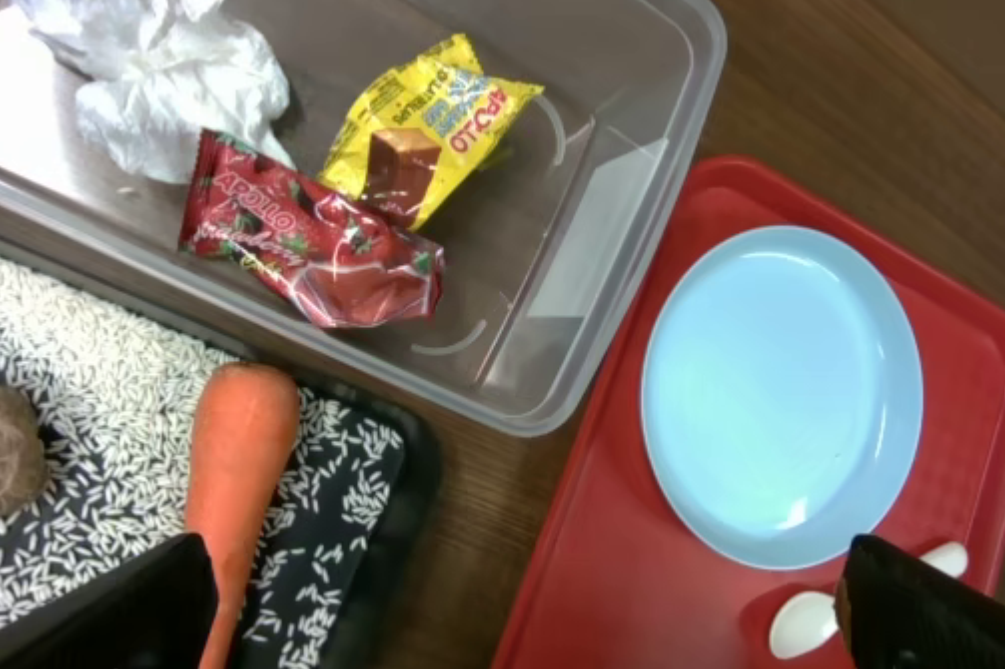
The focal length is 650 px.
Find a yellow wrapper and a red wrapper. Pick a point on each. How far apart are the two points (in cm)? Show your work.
Yellow wrapper: at (432, 116), depth ≈ 27.6 cm
Red wrapper: at (356, 268), depth ≈ 26.1 cm
Offset across the image ≈ 7.2 cm
Depth offset = 27.6 - 26.1 = 1.5 cm
Distance = sqrt(offset across the image^2 + depth offset^2) = sqrt(7.2^2 + 1.5^2) = 7.4 cm
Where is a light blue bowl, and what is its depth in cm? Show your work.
Pixel: (782, 370)
Opposite edges: (782, 228), (782, 568)
Size in the image = 568 - 228 = 340 px
Real size ≈ 18.9 cm
Distance from the camera = focal length * real size / size in the image = 650 * 18.9 / 340 = 36.1 cm
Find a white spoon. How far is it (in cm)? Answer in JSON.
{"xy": [804, 626], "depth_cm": 35.7}
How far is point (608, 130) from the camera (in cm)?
32.6
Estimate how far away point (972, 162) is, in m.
0.43
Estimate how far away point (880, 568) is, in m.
0.09
